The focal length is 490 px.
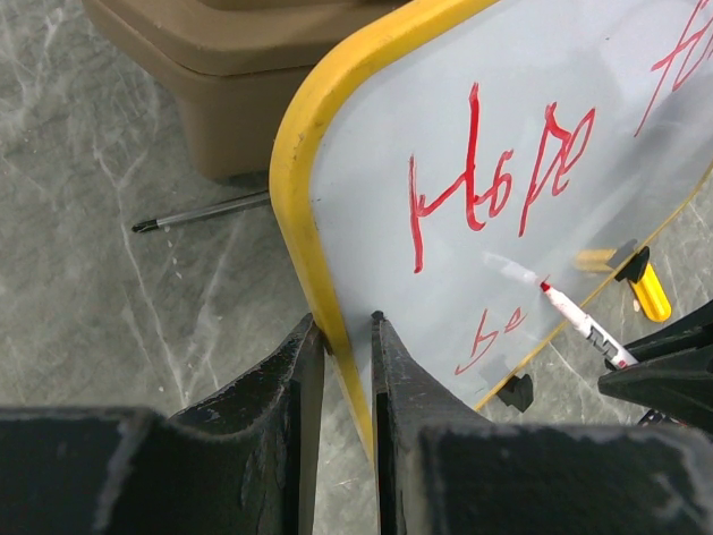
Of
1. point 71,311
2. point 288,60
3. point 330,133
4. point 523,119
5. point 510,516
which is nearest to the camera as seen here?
point 510,516

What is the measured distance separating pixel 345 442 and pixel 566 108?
0.244 metres

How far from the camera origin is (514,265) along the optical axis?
7.57 inches

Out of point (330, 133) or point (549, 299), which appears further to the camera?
point (549, 299)

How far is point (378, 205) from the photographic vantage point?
4.29 inches

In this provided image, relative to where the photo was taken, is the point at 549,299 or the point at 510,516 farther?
the point at 549,299

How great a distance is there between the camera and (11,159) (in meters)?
0.280

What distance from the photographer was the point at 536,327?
284 millimetres

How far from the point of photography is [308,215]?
9.7cm

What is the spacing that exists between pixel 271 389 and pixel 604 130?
0.149 m

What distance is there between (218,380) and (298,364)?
0.214 m

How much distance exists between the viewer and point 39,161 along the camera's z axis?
284 millimetres

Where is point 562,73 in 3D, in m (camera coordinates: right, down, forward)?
(0.055, -0.051, 0.127)

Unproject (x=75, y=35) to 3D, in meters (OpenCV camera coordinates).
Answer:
(-0.170, -0.141, 0.300)

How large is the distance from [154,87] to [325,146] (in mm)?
268

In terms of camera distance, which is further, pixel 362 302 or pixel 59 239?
pixel 59 239

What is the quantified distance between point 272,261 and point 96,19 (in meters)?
0.185

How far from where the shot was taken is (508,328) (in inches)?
9.67

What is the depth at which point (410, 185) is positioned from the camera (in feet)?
0.367

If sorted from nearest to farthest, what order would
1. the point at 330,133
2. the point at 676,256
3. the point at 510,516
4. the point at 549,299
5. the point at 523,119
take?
the point at 510,516
the point at 330,133
the point at 523,119
the point at 549,299
the point at 676,256

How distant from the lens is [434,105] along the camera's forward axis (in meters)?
0.102

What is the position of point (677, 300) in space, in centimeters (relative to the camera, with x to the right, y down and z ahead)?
(28.2, 2.9, 41.7)

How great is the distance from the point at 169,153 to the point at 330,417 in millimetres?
194
